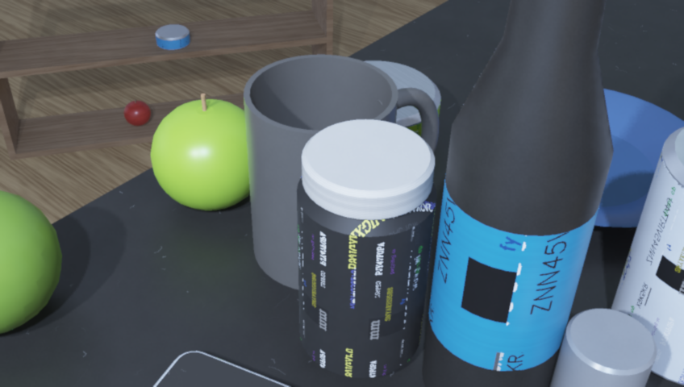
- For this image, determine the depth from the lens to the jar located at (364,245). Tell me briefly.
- It's roughly 32.4 cm from the lens.
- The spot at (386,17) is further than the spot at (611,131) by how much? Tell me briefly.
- My estimate is 223.8 cm.
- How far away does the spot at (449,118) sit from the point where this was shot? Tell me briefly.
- About 56.7 cm.
